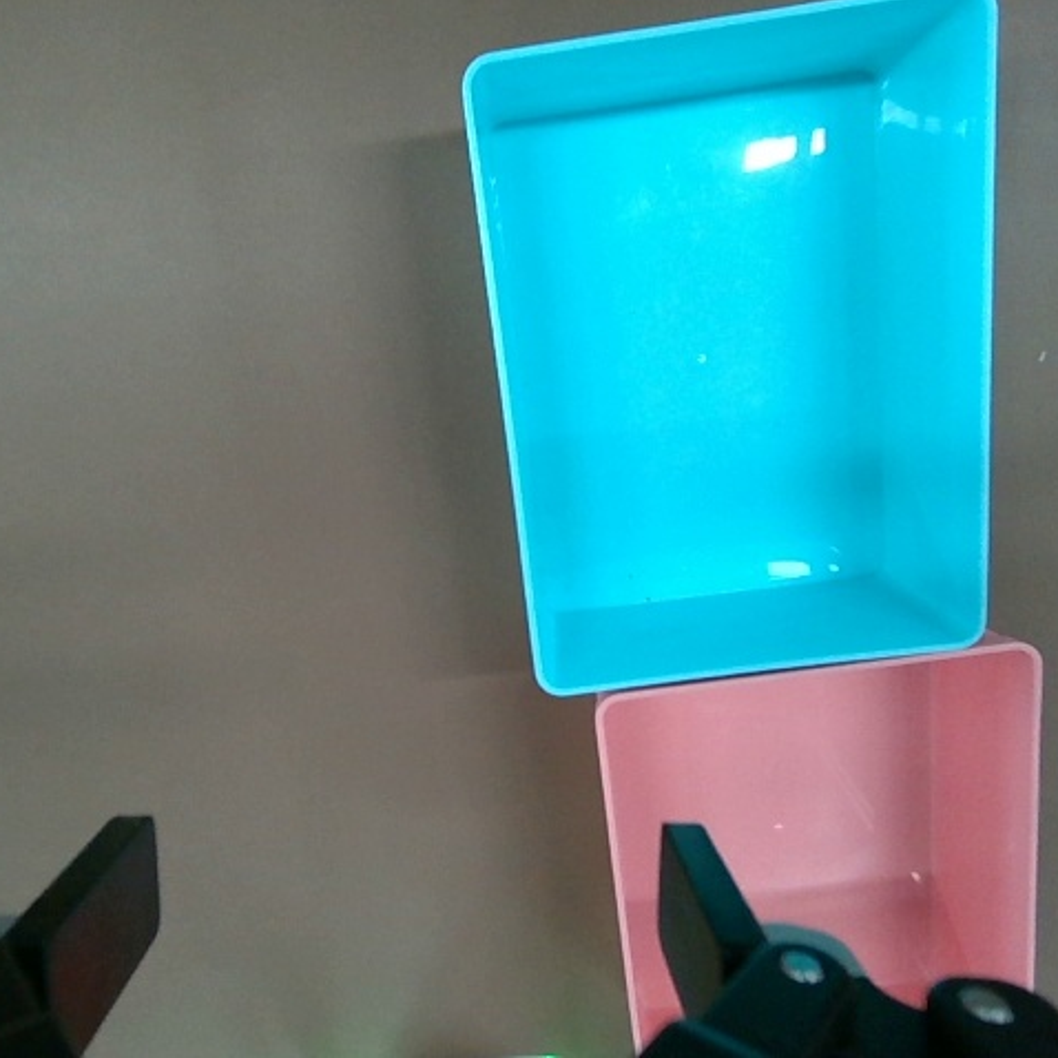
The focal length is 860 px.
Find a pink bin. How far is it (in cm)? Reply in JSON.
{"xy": [1008, 839], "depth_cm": 50.8}
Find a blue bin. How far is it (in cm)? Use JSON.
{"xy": [941, 326], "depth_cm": 44.8}
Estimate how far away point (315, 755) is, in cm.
59.2
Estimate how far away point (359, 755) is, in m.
0.59
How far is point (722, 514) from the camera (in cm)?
54.3
